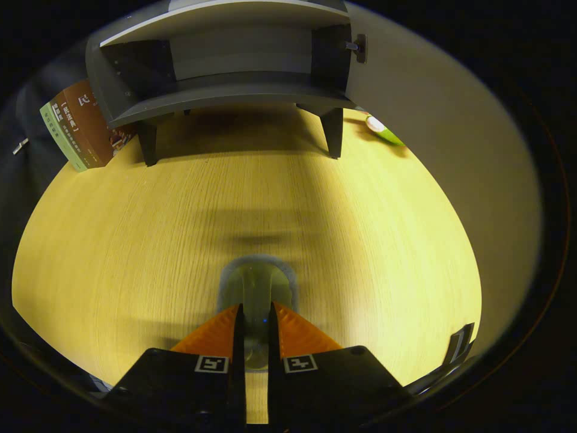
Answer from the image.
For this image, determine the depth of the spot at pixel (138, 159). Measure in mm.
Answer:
Approximately 275 millimeters
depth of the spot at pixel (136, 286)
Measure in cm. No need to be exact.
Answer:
Approximately 15 centimeters
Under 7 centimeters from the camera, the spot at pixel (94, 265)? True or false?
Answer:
False
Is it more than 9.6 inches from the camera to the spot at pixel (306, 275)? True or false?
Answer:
False
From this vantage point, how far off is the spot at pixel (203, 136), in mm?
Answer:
Approximately 321 millimeters
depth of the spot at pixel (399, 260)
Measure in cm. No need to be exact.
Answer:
Approximately 20 centimeters
